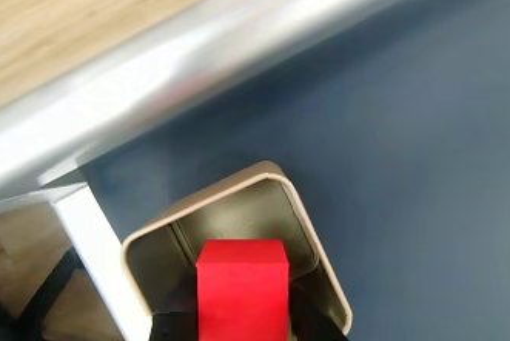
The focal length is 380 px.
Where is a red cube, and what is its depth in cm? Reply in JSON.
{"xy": [241, 295], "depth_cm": 13.7}
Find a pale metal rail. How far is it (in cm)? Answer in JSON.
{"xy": [285, 8], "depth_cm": 11.4}
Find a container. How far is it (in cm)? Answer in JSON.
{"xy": [162, 258], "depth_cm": 17.7}
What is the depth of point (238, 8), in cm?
11.5
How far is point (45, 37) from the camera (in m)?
0.912
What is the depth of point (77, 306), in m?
1.025
